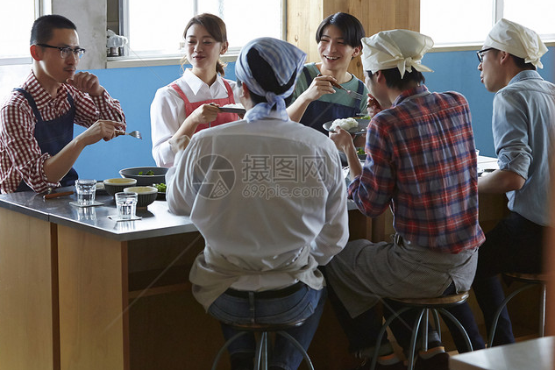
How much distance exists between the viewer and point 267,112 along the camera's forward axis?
8.50 feet

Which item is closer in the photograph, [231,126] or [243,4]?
[231,126]

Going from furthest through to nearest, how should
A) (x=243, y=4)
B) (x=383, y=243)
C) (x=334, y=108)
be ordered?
(x=243, y=4) > (x=334, y=108) > (x=383, y=243)

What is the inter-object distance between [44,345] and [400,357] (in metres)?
1.23

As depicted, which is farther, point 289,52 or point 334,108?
point 334,108

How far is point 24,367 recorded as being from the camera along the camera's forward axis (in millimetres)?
3190

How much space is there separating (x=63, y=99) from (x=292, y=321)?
142 centimetres

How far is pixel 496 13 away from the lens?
665cm

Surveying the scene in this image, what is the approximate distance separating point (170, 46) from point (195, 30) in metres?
1.29

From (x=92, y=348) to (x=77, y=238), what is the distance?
36 centimetres

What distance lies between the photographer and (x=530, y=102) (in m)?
3.16

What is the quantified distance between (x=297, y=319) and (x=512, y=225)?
3.39 ft

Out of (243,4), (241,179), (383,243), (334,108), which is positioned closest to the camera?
(241,179)

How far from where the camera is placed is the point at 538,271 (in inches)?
128

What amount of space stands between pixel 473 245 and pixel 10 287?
5.33 ft

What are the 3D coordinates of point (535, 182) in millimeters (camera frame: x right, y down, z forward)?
(917, -8, 3217)

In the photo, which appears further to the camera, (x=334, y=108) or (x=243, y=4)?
(x=243, y=4)

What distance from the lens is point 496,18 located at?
21.9 ft

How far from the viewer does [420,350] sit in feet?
10.4

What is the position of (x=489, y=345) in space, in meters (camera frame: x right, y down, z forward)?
(0.78, 0.59, 3.34)

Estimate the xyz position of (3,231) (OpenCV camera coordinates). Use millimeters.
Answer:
(-984, 168, 3206)

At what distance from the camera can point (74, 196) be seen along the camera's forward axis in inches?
126

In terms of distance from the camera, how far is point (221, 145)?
8.25ft
